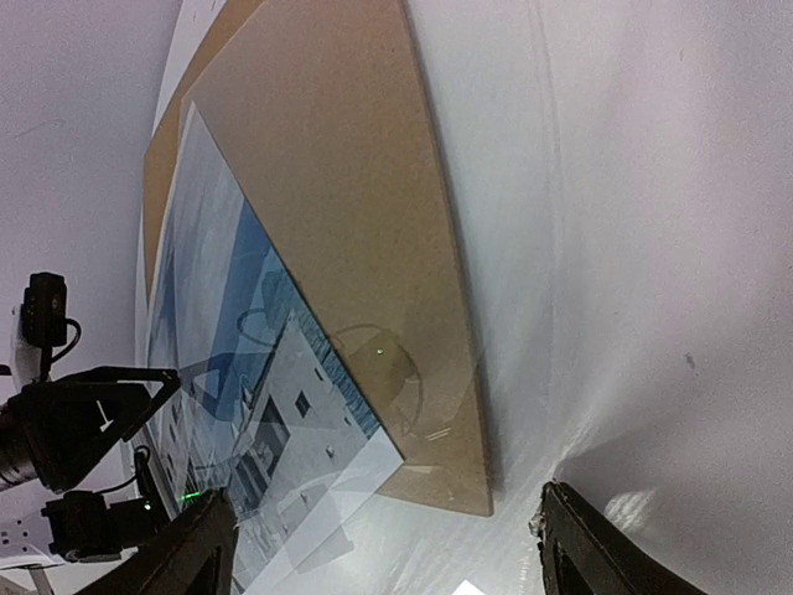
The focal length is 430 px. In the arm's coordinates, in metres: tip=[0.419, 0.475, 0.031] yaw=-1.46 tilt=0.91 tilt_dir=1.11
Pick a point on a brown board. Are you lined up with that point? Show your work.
Brown board: at (312, 99)
Spot straight below the gripper: (460, 477)
Gap right in the picture ≈ -0.070 m
Gap up in the picture ≈ 0.134 m
Picture right, in the arm's axes = (cos(yaw), sin(yaw)) = (cos(-1.46), sin(-1.46)) = (0.111, -0.994)
Picture up, in the arm's axes = (-sin(yaw), cos(yaw)) = (0.994, 0.111)
Move = gap right × picture right + gap up × picture up = -0.070 × (0.111, -0.994) + 0.134 × (0.994, 0.111) = (0.125, 0.084) m
Target = tip + move = (0.419, 0.475) + (0.125, 0.084) = (0.544, 0.559) m
Distance to move = √(0.125² + 0.084²) = 0.151 m
Lined up (within 0.02 m)? 0.151 ≥ 0.02, so no
